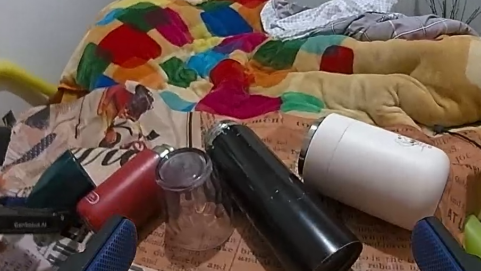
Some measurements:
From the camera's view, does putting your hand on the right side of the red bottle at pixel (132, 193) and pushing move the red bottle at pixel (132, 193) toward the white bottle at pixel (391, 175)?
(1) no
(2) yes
1

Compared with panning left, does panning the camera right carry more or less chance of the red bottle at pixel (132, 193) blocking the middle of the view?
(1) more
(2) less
2

